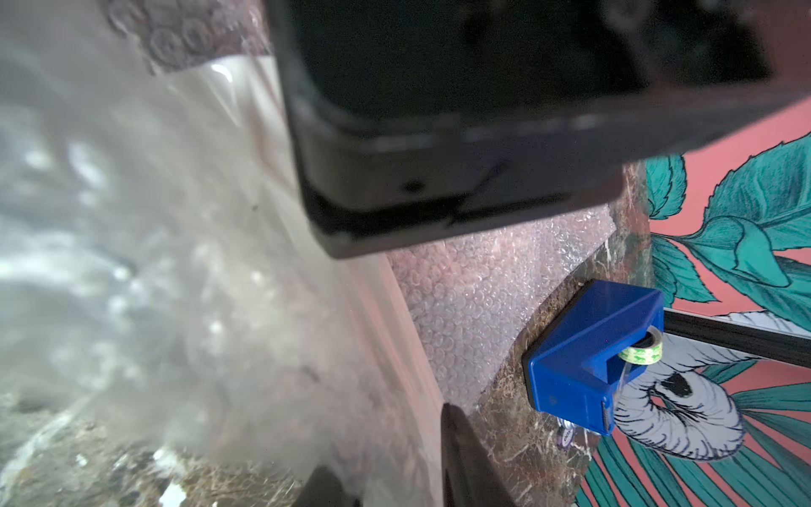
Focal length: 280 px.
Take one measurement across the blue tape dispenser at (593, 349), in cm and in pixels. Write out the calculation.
Real span ≈ 15.0 cm
Edges: (554, 415), (632, 285)
Span in pixels = √((632 - 554)² + (415 - 285)²) = 152 px
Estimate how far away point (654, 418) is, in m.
0.459
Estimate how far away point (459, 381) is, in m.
0.210
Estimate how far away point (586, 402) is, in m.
0.229
